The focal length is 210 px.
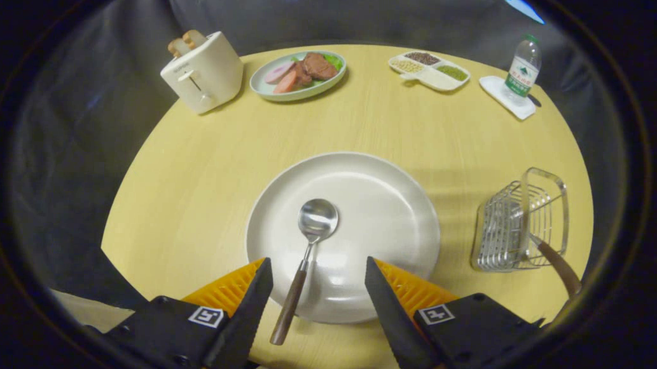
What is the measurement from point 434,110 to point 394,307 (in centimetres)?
33.8

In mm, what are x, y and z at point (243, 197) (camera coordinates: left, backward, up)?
(125, -291, -22)

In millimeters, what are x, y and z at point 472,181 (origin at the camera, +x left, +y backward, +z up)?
(-198, -238, 5)

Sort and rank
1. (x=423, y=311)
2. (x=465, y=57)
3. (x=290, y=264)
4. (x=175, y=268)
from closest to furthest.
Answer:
(x=423, y=311), (x=290, y=264), (x=175, y=268), (x=465, y=57)

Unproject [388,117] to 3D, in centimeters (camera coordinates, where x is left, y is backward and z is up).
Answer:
(-9.7, -30.9, 12.2)

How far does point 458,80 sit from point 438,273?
0.406m

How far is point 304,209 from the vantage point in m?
0.242

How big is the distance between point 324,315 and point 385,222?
0.445 ft

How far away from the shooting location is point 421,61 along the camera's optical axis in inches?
14.08

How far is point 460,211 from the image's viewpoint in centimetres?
22.6

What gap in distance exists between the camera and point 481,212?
0.677 ft

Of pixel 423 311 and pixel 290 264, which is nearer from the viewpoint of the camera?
pixel 423 311

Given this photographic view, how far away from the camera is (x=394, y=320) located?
0.252 ft

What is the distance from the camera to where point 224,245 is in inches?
10.25

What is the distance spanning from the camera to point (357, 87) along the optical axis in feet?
1.160

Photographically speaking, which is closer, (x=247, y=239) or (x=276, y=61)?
(x=247, y=239)

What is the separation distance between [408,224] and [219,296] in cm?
20.2

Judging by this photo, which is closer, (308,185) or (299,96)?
(308,185)

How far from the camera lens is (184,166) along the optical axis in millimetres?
352

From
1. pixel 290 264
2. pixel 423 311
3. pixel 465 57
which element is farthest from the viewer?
pixel 465 57

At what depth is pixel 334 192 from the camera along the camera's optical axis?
256mm

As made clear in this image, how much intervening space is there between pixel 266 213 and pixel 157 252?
0.892 ft

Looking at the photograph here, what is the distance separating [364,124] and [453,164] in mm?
151
